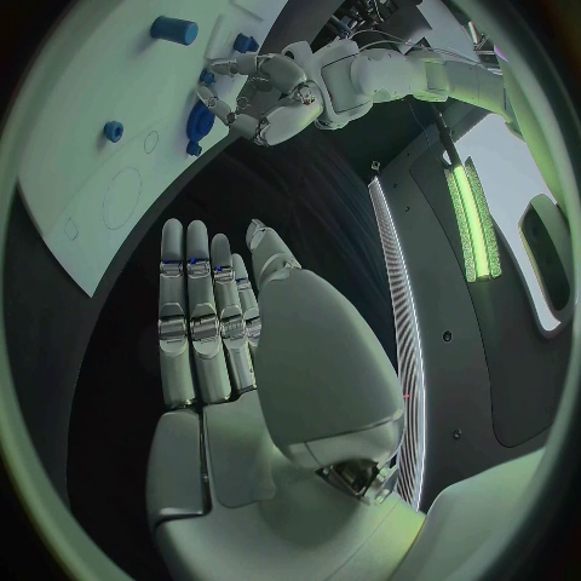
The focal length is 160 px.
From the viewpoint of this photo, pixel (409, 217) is 187 centimetres away.
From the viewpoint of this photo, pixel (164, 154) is 15 centimetres away.
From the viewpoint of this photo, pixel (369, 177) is 281 centimetres away.
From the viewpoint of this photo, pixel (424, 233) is 161 centimetres away.
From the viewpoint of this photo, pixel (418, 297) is 151 centimetres away.
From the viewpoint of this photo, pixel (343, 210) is 155 centimetres away.
